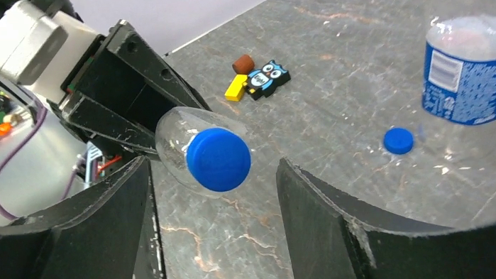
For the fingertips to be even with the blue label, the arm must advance 3.8 inches.
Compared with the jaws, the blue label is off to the right.
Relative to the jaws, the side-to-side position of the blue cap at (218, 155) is 0.1 inches to the right.
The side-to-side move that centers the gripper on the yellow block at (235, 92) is 1.3 inches to the right.
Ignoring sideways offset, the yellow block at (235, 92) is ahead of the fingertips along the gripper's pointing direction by 11.2 inches.
